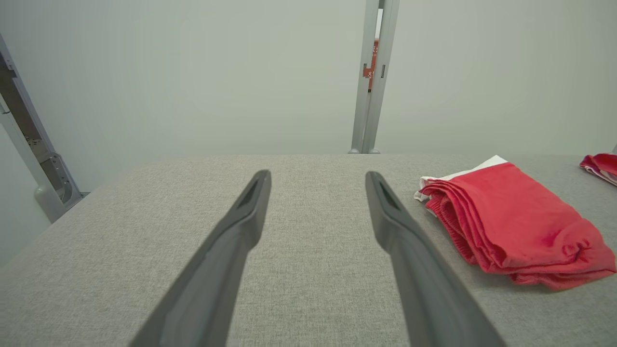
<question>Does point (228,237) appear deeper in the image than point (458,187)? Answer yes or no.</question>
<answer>no</answer>
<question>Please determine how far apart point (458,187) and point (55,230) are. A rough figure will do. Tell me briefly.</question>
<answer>My estimate is 20 inches.</answer>
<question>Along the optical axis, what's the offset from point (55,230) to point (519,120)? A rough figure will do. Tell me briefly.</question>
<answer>by 18 inches</answer>
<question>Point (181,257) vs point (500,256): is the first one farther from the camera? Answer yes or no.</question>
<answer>yes</answer>
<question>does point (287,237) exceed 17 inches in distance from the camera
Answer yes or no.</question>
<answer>no</answer>
